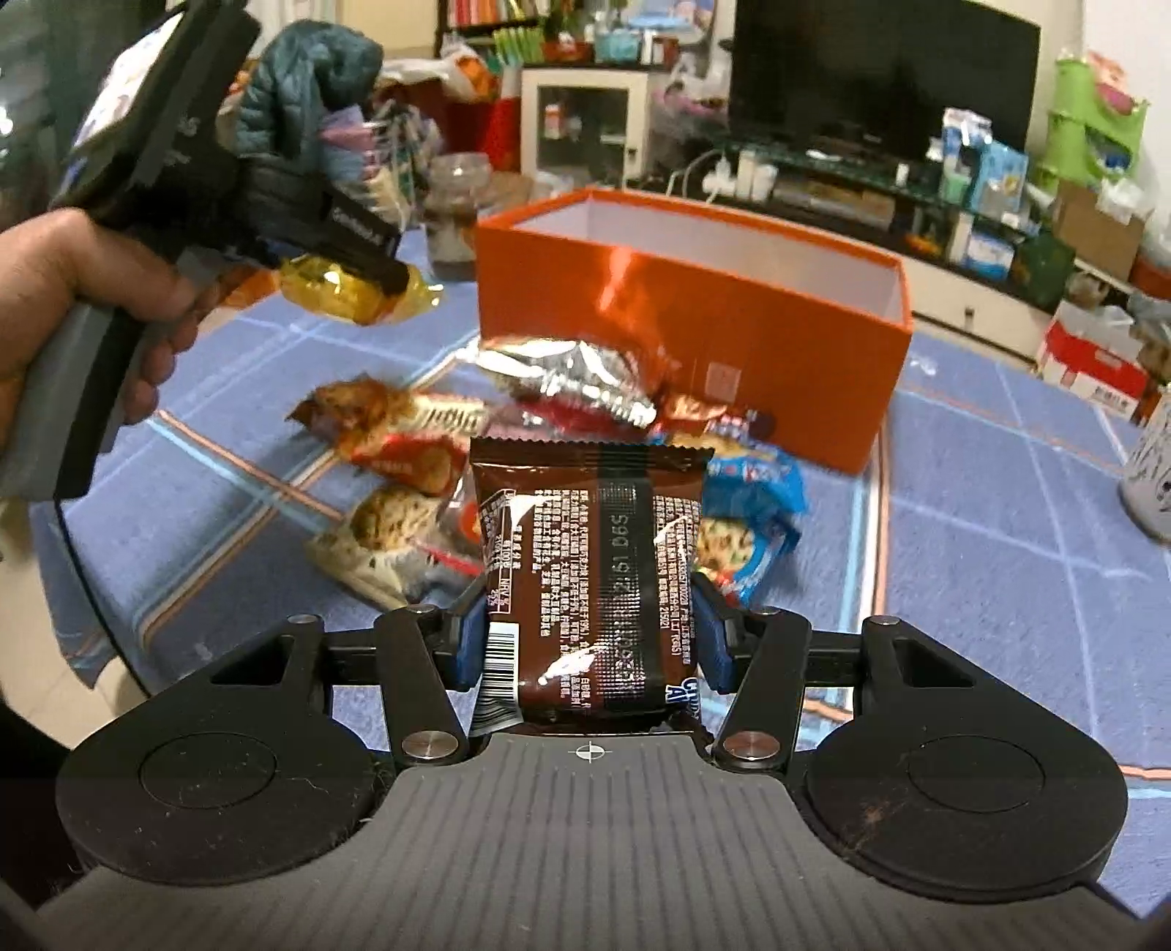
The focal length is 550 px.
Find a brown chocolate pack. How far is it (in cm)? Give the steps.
Pixel: (591, 529)
Edges: (590, 443), (590, 717)
Apparent size = 717 - 443 = 274 px
True size ~ 6.0 cm
Distance = focal length * true size / apparent size = 550 * 6.0 / 274 = 12.0 cm
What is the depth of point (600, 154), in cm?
171.2
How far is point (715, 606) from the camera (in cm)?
10.3
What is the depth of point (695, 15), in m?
1.596
